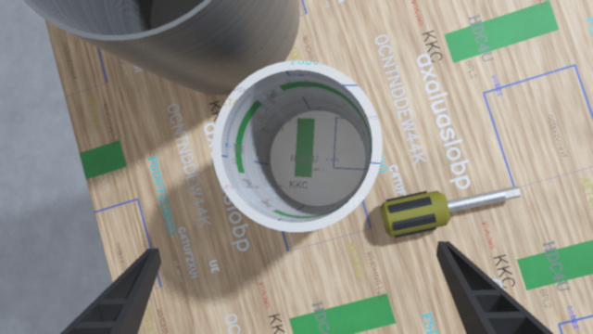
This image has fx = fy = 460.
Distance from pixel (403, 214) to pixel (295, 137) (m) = 0.09
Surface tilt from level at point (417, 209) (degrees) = 6
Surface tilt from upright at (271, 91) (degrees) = 1
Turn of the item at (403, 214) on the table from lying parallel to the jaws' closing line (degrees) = 11
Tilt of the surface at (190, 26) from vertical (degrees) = 0
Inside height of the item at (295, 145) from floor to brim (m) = 0.11
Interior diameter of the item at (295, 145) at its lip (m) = 0.07
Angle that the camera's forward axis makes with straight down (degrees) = 8
